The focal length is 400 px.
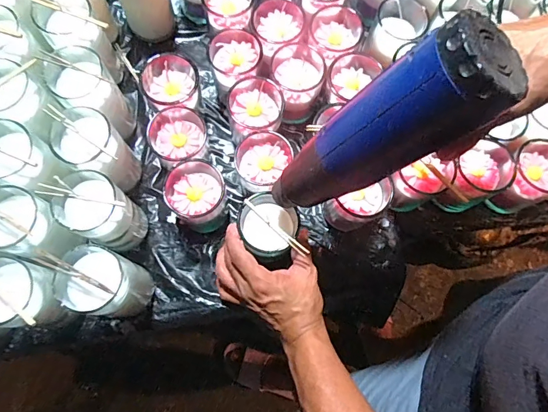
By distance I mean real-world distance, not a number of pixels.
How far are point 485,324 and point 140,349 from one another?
1.002 meters

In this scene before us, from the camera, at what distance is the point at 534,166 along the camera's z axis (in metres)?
0.501

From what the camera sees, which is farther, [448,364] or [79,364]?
[79,364]

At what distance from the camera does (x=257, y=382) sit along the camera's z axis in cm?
111.3

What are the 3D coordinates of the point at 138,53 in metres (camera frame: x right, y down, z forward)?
(-0.203, -0.229, 0.596)

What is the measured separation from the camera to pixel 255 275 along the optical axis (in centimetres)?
43.8

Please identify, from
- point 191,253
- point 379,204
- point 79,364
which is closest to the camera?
point 379,204

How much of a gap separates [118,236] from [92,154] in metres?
0.098

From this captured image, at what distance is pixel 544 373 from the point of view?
257 mm

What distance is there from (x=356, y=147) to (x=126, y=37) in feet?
1.503

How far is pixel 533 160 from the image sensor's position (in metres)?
0.508

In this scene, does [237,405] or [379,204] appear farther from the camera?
[237,405]

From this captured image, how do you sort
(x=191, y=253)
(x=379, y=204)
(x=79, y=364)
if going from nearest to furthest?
(x=379, y=204), (x=191, y=253), (x=79, y=364)

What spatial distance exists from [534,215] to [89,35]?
2.096 ft

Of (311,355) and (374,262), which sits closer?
(311,355)

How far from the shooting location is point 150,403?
1126mm

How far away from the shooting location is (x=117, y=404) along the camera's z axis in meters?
1.105

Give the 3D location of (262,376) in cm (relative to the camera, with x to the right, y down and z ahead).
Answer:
(-3.2, 48.0, 112.0)

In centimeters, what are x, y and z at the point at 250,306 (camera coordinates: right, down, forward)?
(-2.6, 11.3, 44.8)

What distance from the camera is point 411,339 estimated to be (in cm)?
88.4

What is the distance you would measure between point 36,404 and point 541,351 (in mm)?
1212

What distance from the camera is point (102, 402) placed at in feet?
3.601

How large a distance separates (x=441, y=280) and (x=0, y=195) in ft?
3.819
